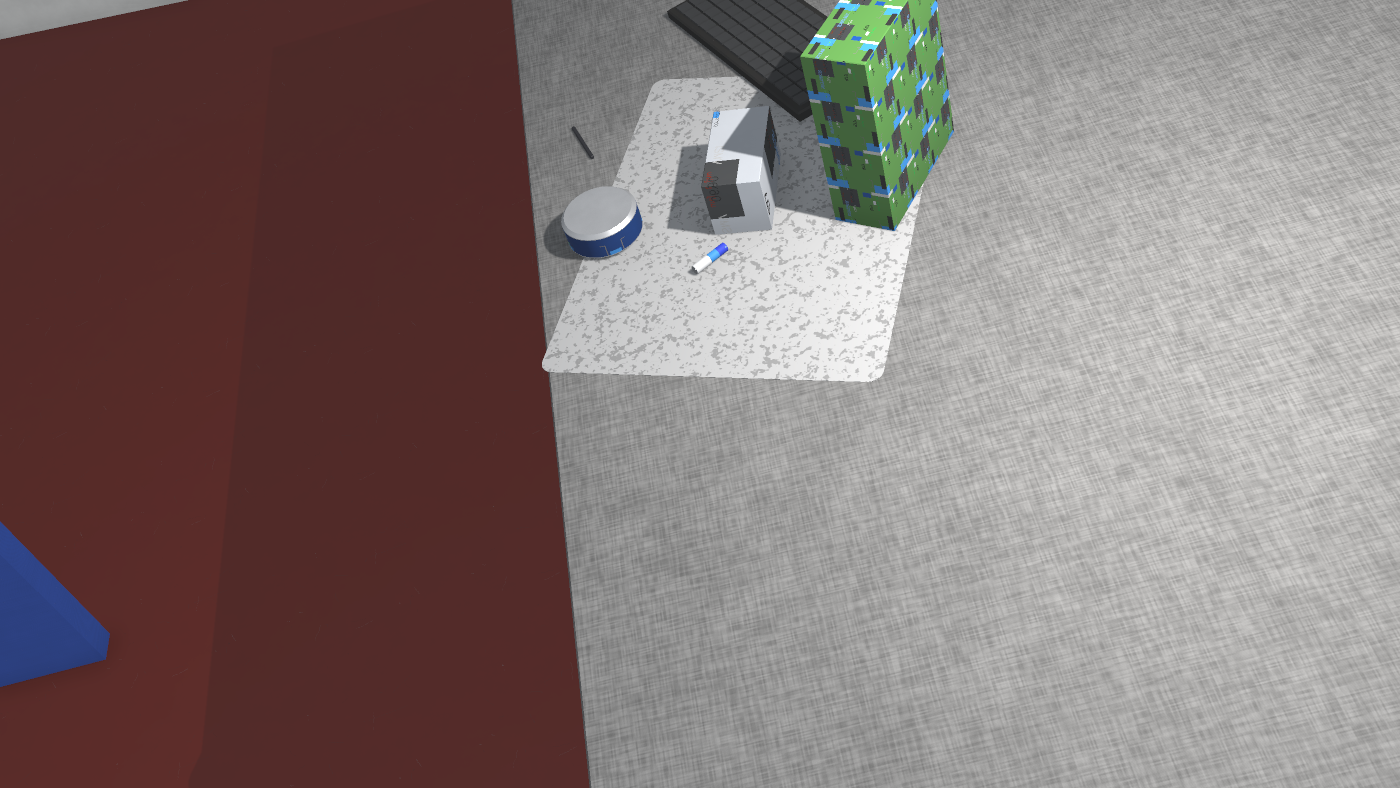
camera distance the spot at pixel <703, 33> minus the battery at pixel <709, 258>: 0.26 meters
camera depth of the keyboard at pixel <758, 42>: 1.77 meters
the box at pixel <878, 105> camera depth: 1.42 meters
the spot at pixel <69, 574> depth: 2.78 meters
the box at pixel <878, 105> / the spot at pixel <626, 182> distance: 0.37 meters
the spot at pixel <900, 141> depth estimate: 1.49 meters
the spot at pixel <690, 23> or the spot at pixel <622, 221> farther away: The spot at pixel <690, 23>
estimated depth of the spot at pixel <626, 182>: 1.68 meters
